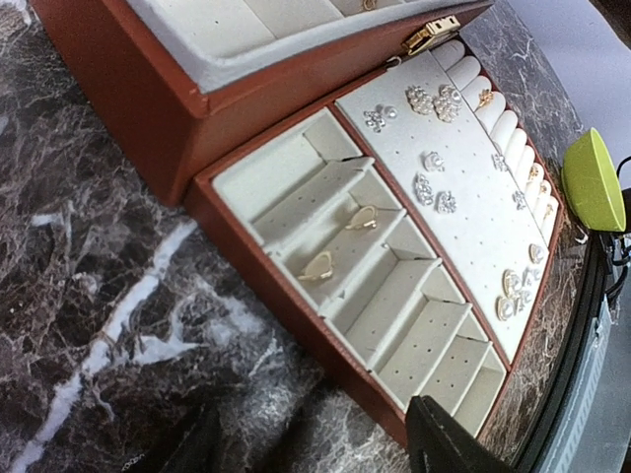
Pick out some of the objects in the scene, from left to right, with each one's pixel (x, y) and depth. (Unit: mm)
- brown jewelry box: [161, 119]; 64 mm
- brown jewelry box: [202, 202]; 93 mm
- gold ring: [320, 268]; 108 mm
- gold ring: [366, 217]; 123 mm
- silver crystal earring: [376, 119]; 122 mm
- silver crystal earring: [420, 101]; 134 mm
- silver crystal earring: [423, 191]; 124 mm
- silver crystal earring: [432, 162]; 128 mm
- silver crystal earring: [446, 203]; 130 mm
- silver crystal earring: [448, 105]; 144 mm
- gold ring: [486, 97]; 179 mm
- silver crystal earring: [499, 163]; 164 mm
- silver crystal earring: [519, 197]; 168 mm

